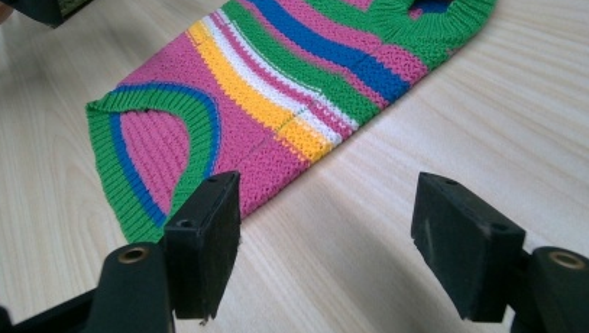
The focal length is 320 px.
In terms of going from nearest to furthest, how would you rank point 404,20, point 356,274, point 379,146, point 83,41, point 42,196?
1. point 356,274
2. point 379,146
3. point 404,20
4. point 42,196
5. point 83,41

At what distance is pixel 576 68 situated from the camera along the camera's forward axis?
0.143m

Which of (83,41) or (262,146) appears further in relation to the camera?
(83,41)

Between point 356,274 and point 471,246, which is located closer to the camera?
point 471,246

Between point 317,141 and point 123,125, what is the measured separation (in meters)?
0.147

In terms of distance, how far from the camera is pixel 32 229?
0.204m

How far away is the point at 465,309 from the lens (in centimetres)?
7.3

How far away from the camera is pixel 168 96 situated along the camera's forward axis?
0.708 feet

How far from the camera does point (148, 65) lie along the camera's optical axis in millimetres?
237

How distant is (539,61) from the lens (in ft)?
0.493

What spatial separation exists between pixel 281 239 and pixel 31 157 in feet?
0.725

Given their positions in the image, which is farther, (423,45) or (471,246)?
(423,45)

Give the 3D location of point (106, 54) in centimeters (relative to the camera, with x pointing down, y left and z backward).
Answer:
(-10.0, 16.7, -27.9)

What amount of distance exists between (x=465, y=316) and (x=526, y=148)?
96mm

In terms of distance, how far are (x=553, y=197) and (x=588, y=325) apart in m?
0.096

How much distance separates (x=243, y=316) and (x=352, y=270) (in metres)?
0.052

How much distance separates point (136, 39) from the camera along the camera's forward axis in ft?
0.899

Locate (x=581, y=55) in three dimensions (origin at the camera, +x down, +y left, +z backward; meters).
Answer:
(-0.052, -0.133, -0.145)

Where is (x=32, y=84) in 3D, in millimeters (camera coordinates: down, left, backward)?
(-76, 244, -293)

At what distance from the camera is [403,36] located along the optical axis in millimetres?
171

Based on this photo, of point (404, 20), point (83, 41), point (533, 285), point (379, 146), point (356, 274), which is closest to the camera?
point (533, 285)

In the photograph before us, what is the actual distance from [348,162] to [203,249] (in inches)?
4.08

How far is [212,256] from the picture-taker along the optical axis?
72mm
